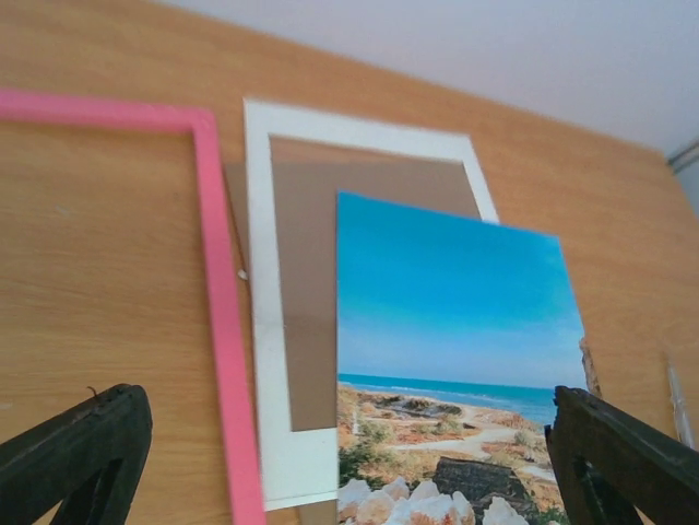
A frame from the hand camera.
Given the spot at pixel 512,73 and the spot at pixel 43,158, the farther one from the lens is the spot at pixel 512,73.
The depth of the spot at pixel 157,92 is 441 mm.
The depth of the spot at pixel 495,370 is 422 mm.
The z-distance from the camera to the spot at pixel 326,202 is 447 mm.
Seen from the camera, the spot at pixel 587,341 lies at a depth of 490 mm.
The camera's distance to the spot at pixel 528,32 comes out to 561 mm.
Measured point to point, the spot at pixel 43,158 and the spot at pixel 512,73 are 596 mm apart.
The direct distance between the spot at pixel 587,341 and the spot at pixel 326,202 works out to 339 mm.
